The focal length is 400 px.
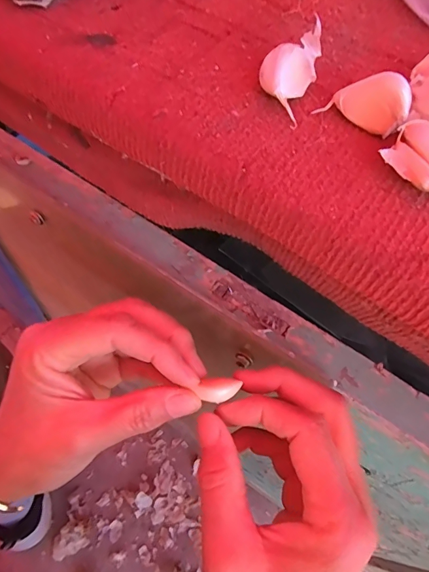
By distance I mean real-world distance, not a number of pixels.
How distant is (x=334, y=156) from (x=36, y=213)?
23.0 centimetres

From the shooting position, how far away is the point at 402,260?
5.98 inches

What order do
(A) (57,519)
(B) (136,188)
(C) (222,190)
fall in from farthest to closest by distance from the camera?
1. (A) (57,519)
2. (B) (136,188)
3. (C) (222,190)

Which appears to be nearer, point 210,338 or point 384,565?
point 210,338

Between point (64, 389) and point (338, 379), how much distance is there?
15.4cm

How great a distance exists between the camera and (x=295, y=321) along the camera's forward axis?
0.255m

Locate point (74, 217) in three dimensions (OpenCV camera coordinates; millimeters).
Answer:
(-96, -47, 280)

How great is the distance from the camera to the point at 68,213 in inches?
10.94

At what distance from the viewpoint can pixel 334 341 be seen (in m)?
0.252

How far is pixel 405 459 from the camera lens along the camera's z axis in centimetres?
25.5

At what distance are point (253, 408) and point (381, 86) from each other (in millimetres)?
156

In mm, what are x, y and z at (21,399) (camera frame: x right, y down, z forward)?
(-98, 57, 204)

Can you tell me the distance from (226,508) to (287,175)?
14.7cm

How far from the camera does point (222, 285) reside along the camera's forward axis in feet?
0.866

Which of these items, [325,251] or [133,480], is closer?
[325,251]

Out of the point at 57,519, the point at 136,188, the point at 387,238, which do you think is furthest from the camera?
the point at 57,519

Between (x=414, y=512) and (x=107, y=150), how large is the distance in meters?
0.382

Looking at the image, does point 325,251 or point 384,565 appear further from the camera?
point 384,565

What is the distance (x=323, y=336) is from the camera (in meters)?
0.252

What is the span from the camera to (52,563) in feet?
2.306

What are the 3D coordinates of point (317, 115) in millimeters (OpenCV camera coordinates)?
(46, -76, 181)

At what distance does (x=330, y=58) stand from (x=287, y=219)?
9.8 cm

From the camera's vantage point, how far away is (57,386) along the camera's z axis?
8.06 inches
